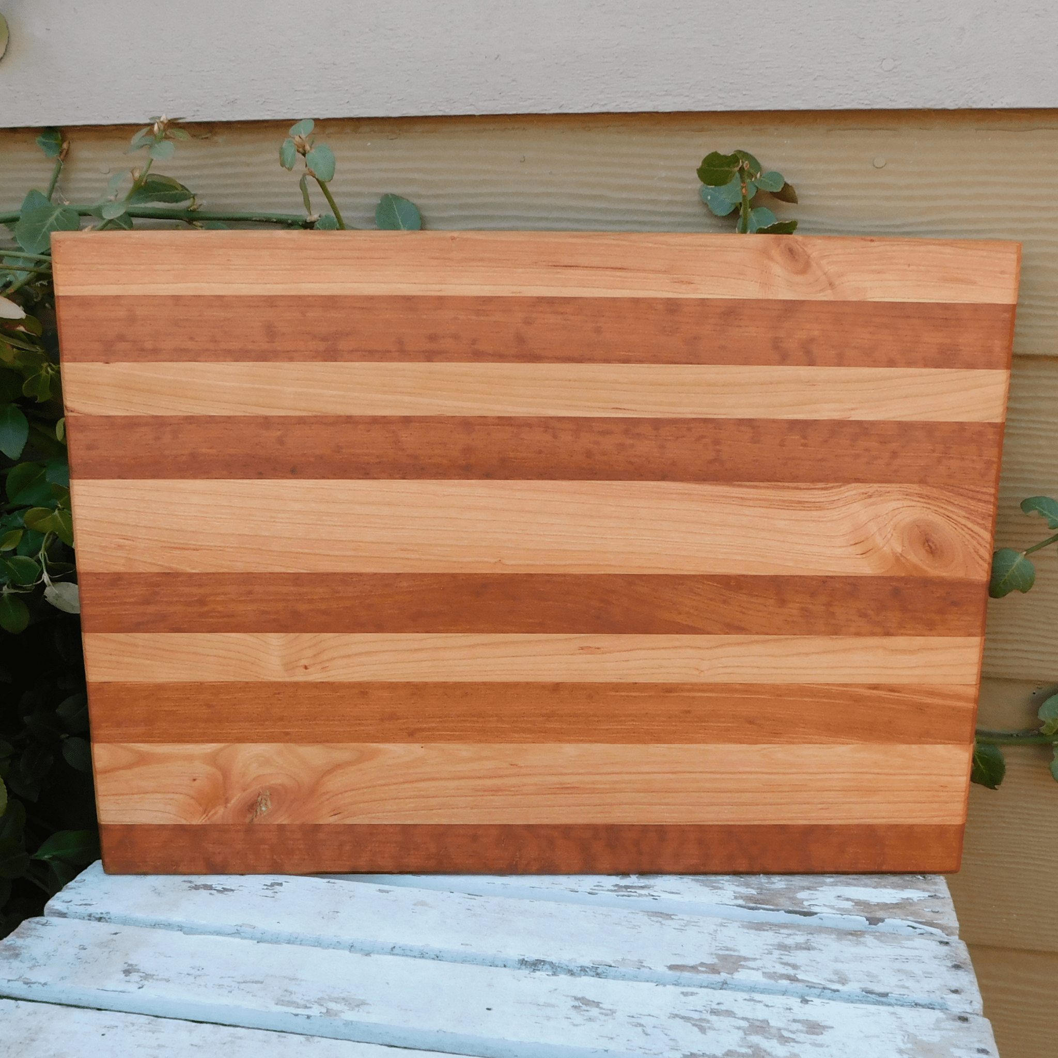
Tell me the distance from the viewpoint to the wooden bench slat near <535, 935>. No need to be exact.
About 53 cm.
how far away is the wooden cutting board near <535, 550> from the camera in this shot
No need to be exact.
About 57 cm.
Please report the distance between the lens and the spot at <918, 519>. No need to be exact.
About 56 cm.
